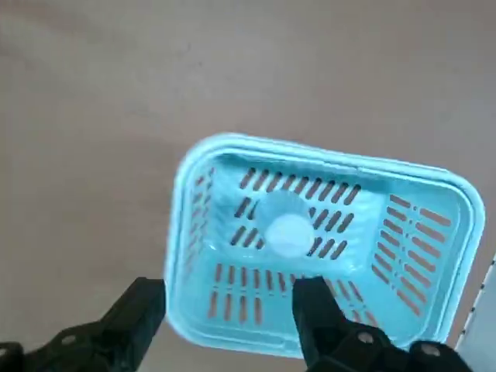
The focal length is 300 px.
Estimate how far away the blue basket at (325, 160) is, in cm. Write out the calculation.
True span ≈ 27.8 cm
Edge pixels: (168, 232), (468, 275)
Span in pixels = √((468 − 168)² + (275 − 232)²) = 303 px
Depth = focal length × true span ÷ span in pixels = 300 × 27.8 ÷ 303 = 27.5 cm
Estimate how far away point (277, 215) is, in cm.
34.1
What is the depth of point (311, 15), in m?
0.367
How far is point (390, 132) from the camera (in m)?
0.398
